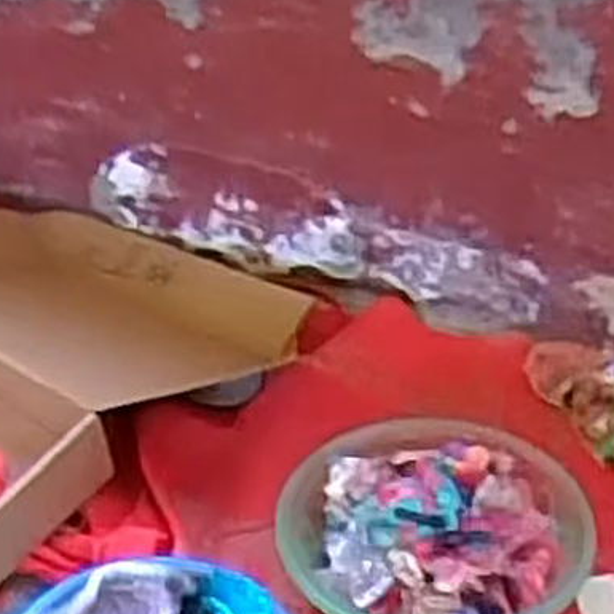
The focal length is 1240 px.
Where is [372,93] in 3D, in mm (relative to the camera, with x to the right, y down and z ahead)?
(61, -204, 1201)

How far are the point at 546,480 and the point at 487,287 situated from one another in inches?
11.45

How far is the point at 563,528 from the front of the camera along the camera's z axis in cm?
100.6

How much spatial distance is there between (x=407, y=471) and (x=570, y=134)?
348mm

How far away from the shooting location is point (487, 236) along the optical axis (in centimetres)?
124.2

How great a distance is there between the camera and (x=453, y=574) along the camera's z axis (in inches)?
37.31

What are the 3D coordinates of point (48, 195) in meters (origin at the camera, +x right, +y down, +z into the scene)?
(-0.305, -0.132, 1.451)

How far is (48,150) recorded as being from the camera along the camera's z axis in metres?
1.42

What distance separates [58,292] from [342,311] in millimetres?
299

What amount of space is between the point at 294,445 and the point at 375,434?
129mm

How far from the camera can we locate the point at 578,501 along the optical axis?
3.380ft

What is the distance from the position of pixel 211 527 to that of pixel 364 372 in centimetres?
22.9

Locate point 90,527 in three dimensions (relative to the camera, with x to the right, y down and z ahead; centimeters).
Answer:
(-18.2, 18.6, 103.2)

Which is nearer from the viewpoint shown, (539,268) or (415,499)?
(415,499)

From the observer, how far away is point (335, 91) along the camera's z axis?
1.22 meters

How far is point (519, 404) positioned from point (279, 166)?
13.49 inches

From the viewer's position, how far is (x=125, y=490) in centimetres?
105.5

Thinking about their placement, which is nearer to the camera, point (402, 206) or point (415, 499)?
point (415, 499)

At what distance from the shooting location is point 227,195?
133.5 centimetres

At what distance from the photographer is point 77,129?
1389 millimetres
